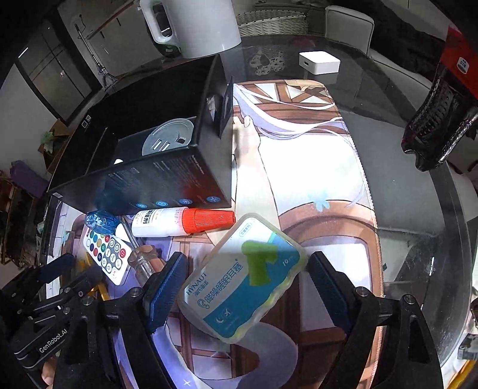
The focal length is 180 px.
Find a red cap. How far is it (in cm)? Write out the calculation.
Position in the image: (196, 220)
Edges: (181, 222), (234, 214)
Apparent span = √((234 - 181)² + (222 - 214)²) = 54 px
Actual span ≈ 3.7 cm
Depth = focal length × actual span / apparent span = 180 × 3.7 / 54 = 12.3 cm
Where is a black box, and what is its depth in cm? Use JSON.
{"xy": [191, 174], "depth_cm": 9.5}
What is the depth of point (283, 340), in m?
0.101
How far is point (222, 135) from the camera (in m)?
0.127
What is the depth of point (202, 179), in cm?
10.1
